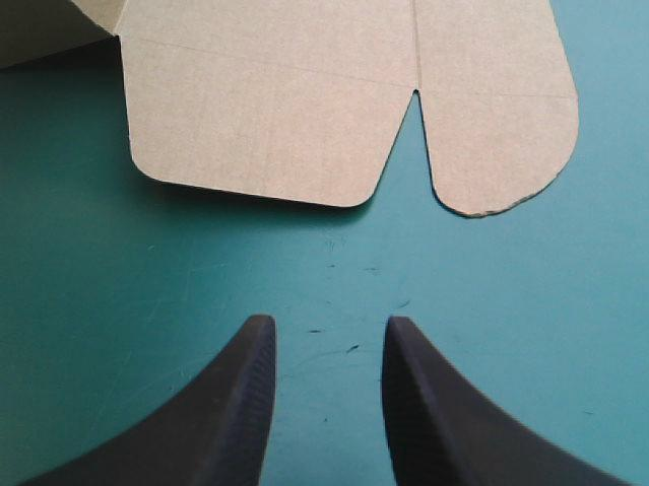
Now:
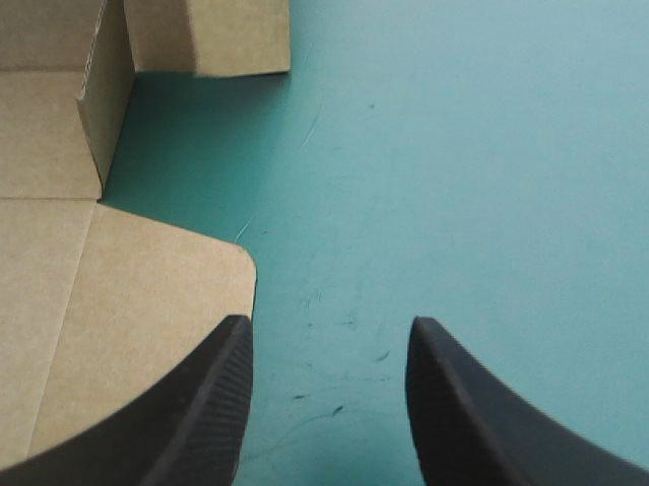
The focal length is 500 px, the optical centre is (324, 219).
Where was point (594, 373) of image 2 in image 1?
[616, 346]
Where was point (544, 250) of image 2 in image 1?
[572, 227]
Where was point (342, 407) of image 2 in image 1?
[358, 346]
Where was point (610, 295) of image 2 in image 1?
[635, 276]
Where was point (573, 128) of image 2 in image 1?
[606, 123]
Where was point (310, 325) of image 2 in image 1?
[332, 266]
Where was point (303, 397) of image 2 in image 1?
[318, 331]
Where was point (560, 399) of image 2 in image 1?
[580, 365]
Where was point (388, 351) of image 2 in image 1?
[409, 300]
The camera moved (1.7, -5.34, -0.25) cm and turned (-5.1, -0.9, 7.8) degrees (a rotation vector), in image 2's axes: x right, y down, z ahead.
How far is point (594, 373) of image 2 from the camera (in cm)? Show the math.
Match in image 1: (616, 346)
Lens distortion: small
Without the rotation = (616, 346) rotated by (5.1, 0.9, -7.8) degrees = (634, 260)
Disparity in y = 260 - 373 = -113 px
Pixels from centre = 260 - 219 = 41 px
Depth = (focal length × move down - pixels from centre × move ahead) / disparity = (500 × (-5.34) - 41 × (-0.25)) / (-113) = (-2670 - (-10.25)) / (-113) = -2659.75 / (-113) = 23.5 cm
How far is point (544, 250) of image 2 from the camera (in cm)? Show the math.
Match in image 1: (572, 227)
Lens distortion: small
Without the rotation = (572, 227) rotated by (5.1, 0.9, -7.8) degrees = (579, 148)
Disparity in y = 148 - 250 = -102 px
Pixels from centre = 148 - 219 = -71 px
Depth = (focal length × move down - pixels from centre × move ahead) / disparity = (500 × (-5.34) - (-71) × (-0.25)) / (-102) = (-2670 - 17.75) / (-102) = -2687.75 / (-102) = 26.4 cm
